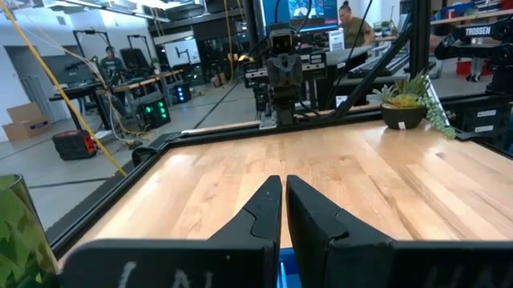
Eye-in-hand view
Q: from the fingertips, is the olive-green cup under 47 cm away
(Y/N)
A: Y
